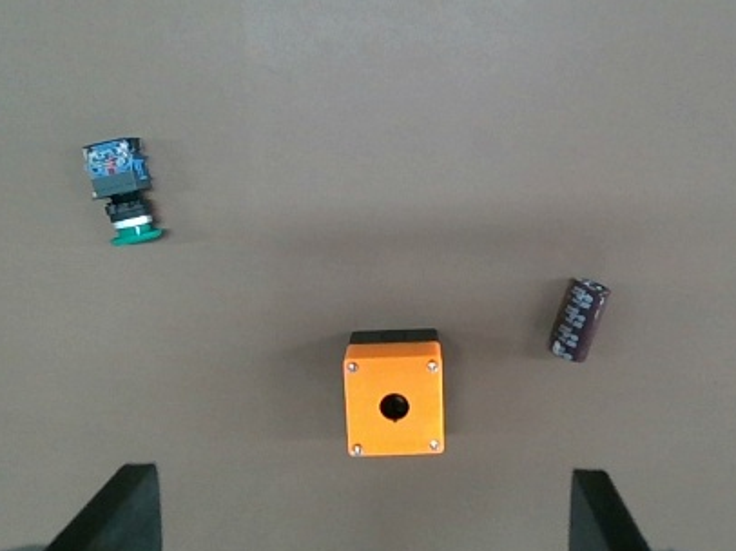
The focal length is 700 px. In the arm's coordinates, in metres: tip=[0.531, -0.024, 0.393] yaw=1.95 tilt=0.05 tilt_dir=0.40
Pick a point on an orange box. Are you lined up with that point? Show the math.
Orange box: at (396, 396)
Going straight down, the gripper lands at: (398, 225)
Gap right in the image: about -0.003 m
Gap up in the image: about -0.124 m
Image right, in the arm's axes = (cos(yaw), sin(yaw)) = (cos(1.95), sin(1.95)) = (-0.370, 0.929)
Image up, in the arm's axes = (-sin(yaw), cos(yaw)) = (-0.929, -0.370)
Move = gap right * image right + gap up * image up = -0.003 * (-0.370, 0.929) + (-0.124) * (-0.929, -0.370) = (0.116, 0.043) m
Target = tip + move = (0.531, -0.024) + (0.116, 0.043) = (0.647, 0.019) m
Length of the move = sqrt(0.116^2 + 0.043^2) = 0.124 m
Lined up (within 0.02 m)? 0.124 >= 0.02, so no
